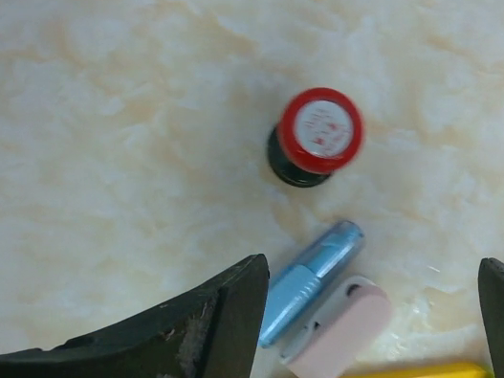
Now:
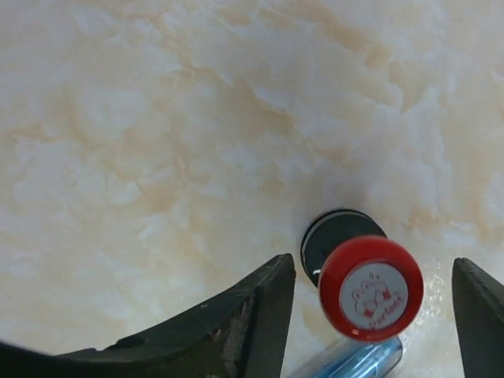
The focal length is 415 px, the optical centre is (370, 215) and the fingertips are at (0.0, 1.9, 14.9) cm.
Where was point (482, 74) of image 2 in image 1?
[407, 6]
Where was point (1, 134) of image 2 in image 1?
[0, 56]
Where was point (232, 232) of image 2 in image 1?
[206, 138]
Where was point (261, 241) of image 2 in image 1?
[232, 146]
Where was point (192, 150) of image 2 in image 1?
[168, 69]
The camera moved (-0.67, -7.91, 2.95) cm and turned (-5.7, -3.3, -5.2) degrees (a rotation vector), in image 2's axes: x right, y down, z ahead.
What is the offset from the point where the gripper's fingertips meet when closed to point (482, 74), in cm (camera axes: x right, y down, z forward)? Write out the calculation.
Same point in image 1: (407, 6)
Lens distortion: small
Corrected for the turn = (407, 6) rotated by (5.7, 3.3, 5.2) degrees = (456, -45)
Parallax in y = -45 - 74 = -119 px
Pixels from centre = -45 - 215 = -260 px
Depth = (focal length * move down - pixels from centre * move ahead) / parallax = (415 * (-7.91) - (-260) * 2.95) / (-119) = (-3282.65 - (-767)) / (-119) = -2515.65 / (-119) = 21.1 cm
Right of the camera = (x - centre x) * depth / focal length = (482 - 370) * 21.1 / 415 = 5.7 cm
Down from the camera = (y - centre y) * depth / focal length = (74 - 215) * 21.1 / 415 = -7.2 cm
From the fingertips = (right, down, depth) - fingertips = (5.7, -7.2, 21.1) - (0.0, 1.9, 14.9) = (5.7, -9.1, 6.2) cm
Would closing now pinch that exact spot? no
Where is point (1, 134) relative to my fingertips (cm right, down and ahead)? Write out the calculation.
Same point in image 1: (0, 56)
Lens distortion: small
Corrected for the turn = (0, 56) rotated by (5.7, 3.3, 5.2) degrees = (42, -17)
Parallax in y = -17 - 134 = -151 px
Pixels from centre = -17 - 215 = -232 px
Depth = (focal length * move down - pixels from centre * move ahead) / parallax = (415 * (-7.91) - (-232) * 2.95) / (-151) = (-3282.65 - (-684.4)) / (-151) = -2598.25 / (-151) = 17.2 cm
Right of the camera ≈ -15.5 cm
Down from the camera ≈ -3.4 cm
From the fingertips = (right, down, depth) - fingertips = (-15.5, -3.4, 17.2) - (0.0, 1.9, 14.9) = (-15.5, -5.3, 2.3) cm
Would closing now pinch that exact spot? no
